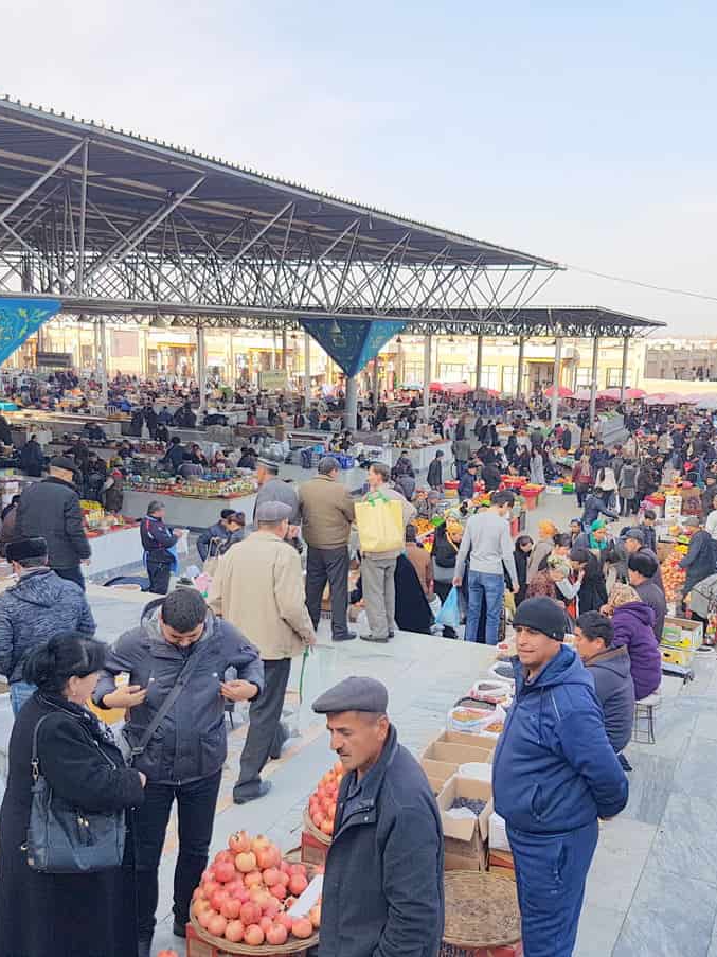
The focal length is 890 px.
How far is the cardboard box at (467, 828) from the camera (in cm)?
379.3
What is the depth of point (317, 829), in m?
3.668
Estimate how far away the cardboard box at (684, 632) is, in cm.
782.4
